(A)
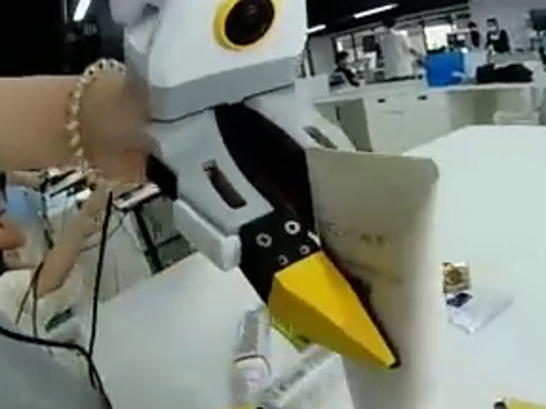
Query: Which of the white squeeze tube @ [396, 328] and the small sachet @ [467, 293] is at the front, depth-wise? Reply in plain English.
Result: The white squeeze tube is closest.
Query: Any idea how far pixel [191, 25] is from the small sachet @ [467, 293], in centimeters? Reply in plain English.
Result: Around 35.2 centimetres, point to point.
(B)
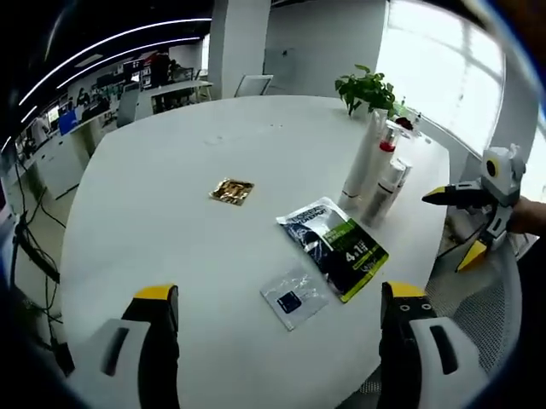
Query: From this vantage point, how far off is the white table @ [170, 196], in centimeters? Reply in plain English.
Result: It's 30.2 centimetres away.
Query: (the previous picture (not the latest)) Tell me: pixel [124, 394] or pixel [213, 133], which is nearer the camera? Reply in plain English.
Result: I'd say pixel [213, 133].
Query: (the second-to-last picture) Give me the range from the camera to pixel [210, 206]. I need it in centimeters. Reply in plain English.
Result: Estimated at 14.9 centimetres.
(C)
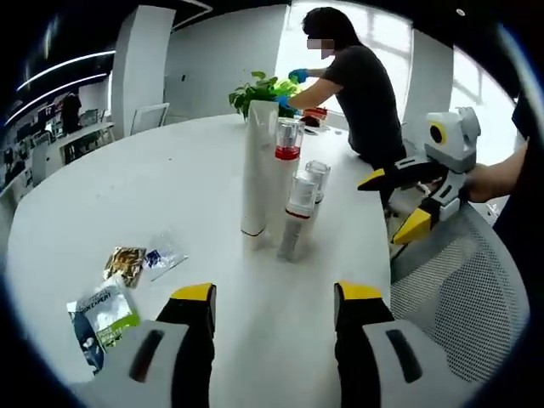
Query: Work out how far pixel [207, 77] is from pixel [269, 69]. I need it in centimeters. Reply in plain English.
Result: Around 108.2 centimetres.
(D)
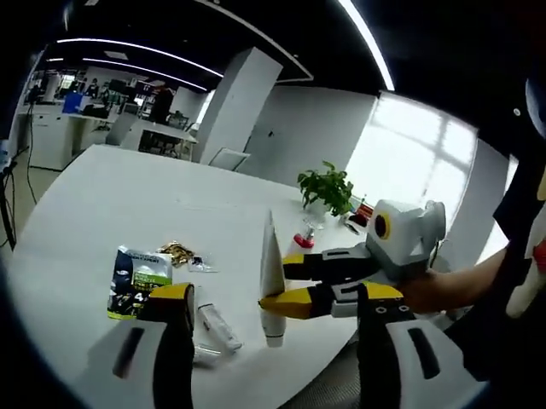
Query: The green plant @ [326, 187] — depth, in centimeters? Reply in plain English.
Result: I'd say 103.6 centimetres.
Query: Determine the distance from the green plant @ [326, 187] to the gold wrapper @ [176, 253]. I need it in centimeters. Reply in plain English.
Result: 88.8 centimetres
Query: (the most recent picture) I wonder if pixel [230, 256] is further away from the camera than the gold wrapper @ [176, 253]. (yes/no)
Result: yes
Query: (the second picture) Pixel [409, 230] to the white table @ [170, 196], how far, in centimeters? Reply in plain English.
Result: Estimated: 47.8 centimetres.
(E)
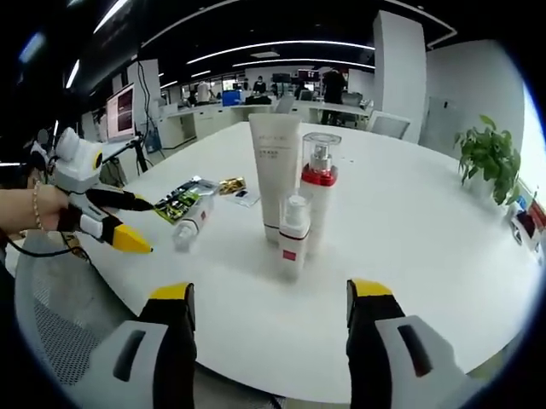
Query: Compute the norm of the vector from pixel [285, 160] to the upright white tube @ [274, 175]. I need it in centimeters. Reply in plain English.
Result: Best guess: 2.3 centimetres.
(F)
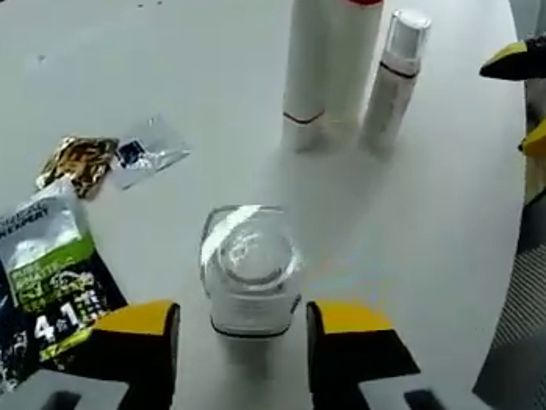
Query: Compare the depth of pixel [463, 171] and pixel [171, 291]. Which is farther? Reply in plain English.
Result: Pixel [463, 171] is more distant.
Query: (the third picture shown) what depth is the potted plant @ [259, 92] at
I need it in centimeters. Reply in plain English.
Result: The camera is 78.8 centimetres from the potted plant @ [259, 92].
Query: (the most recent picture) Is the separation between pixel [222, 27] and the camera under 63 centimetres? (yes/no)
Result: yes
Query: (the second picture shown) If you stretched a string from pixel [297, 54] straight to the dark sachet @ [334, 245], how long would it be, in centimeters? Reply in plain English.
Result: Around 339.3 centimetres.
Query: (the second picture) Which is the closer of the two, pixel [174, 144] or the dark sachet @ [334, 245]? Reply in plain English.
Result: The dark sachet @ [334, 245] is in front.
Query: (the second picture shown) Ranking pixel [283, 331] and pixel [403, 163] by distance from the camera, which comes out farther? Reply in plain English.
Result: Pixel [403, 163] lies farther out.
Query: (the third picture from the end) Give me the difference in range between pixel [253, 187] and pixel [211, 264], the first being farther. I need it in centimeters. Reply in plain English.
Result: Around 74.8 centimetres deeper.
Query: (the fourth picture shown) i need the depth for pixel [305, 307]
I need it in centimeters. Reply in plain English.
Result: About 13.7 centimetres.
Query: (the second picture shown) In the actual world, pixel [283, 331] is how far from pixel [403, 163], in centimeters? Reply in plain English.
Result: My estimate is 29.2 centimetres.
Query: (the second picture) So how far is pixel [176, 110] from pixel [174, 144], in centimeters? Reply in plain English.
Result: Best guess: 49.6 centimetres.
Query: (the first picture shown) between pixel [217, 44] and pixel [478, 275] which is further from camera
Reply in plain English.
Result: Pixel [478, 275], I'd say.
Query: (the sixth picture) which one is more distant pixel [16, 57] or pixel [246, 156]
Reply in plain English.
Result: That would be pixel [16, 57].
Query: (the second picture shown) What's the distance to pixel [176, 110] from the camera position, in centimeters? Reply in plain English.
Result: About 75.9 centimetres.
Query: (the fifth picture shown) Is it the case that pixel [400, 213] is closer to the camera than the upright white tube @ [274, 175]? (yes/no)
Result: no
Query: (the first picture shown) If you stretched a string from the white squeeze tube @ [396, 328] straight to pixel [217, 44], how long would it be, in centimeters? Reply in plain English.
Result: Just about 12.5 centimetres.
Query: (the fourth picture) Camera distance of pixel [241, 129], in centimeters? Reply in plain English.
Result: 294.4 centimetres from the camera.
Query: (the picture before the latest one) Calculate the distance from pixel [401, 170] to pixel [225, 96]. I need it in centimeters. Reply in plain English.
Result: Around 287.7 centimetres, point to point.
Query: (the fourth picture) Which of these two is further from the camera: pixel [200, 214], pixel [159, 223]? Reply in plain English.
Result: Pixel [200, 214] is further away.
